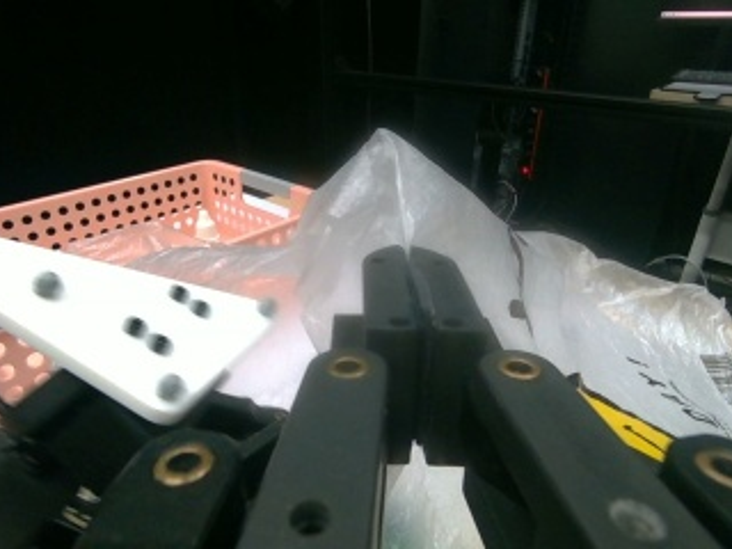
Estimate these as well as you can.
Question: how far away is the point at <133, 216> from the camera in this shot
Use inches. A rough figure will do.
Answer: About 20 inches.

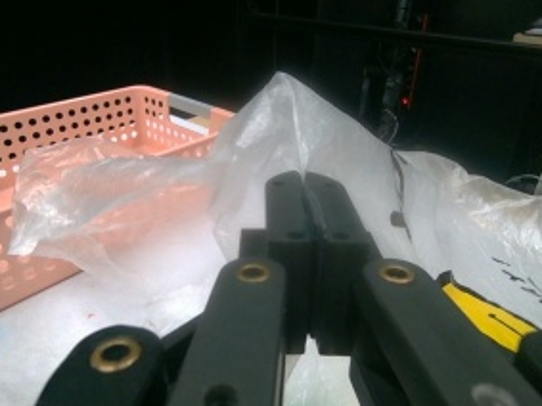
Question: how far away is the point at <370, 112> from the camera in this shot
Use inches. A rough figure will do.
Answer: About 75 inches.

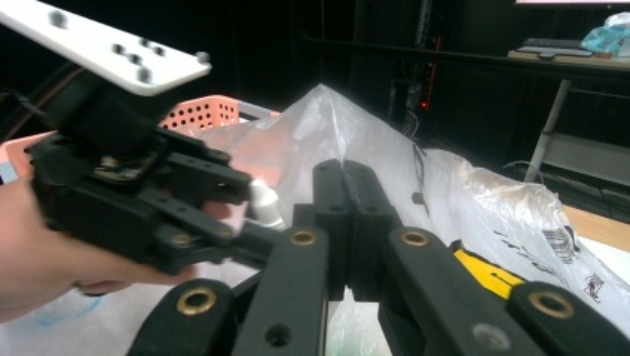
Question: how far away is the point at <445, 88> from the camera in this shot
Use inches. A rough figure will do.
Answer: About 72 inches.

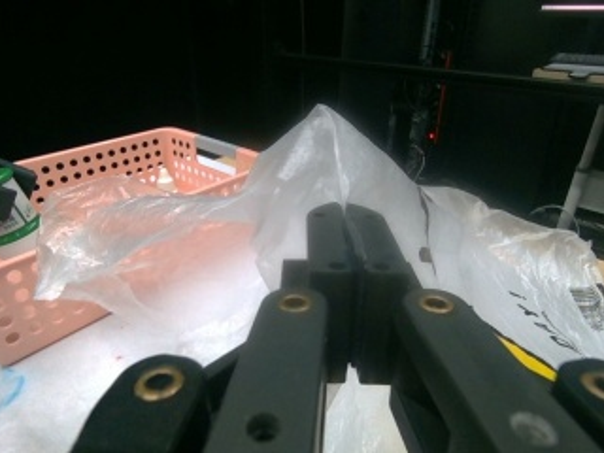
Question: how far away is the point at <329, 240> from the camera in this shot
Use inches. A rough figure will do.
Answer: About 4 inches.

